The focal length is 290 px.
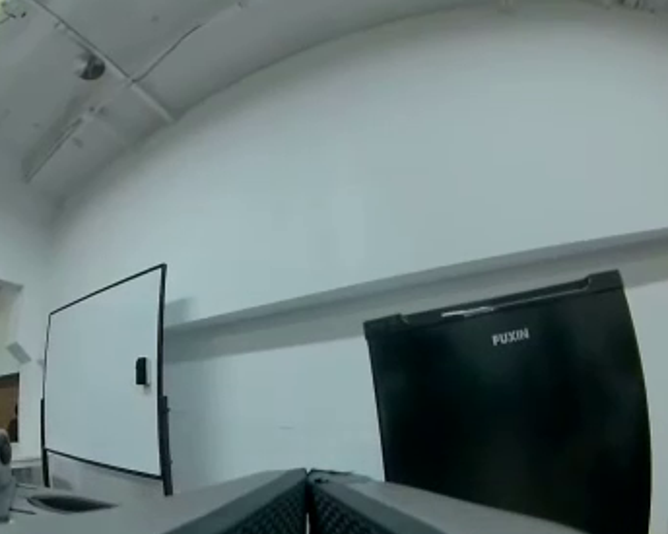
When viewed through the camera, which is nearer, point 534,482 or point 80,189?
point 534,482

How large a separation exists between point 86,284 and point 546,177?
2566 mm

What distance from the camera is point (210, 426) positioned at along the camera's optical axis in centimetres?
113.8

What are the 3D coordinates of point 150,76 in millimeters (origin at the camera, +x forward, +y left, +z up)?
(1620, 1157, 1315)

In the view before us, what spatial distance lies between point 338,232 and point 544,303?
0.814m

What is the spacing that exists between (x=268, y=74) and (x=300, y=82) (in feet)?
0.999

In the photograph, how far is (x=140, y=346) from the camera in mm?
1027

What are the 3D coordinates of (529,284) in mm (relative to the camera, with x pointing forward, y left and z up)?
(967, -700, -40)

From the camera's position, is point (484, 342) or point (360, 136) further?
point (360, 136)

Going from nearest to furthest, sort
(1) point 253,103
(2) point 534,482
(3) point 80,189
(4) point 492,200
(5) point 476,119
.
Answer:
(2) point 534,482
(4) point 492,200
(5) point 476,119
(1) point 253,103
(3) point 80,189

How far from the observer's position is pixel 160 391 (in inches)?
36.70

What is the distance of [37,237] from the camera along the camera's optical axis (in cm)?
200.2

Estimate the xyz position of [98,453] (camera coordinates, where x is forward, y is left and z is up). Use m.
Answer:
(0.916, 1.083, -0.813)

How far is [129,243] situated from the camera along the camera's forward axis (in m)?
1.567

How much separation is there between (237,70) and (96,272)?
5.347 feet

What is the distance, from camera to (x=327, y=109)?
139.5cm

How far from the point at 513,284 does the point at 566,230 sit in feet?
0.846

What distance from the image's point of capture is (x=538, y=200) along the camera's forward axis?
3.043 feet

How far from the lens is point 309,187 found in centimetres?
124.0

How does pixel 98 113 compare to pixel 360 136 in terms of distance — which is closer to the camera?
pixel 360 136

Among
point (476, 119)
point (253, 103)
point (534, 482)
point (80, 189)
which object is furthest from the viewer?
point (80, 189)

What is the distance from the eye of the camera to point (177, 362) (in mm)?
1322

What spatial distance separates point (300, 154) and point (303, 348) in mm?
868
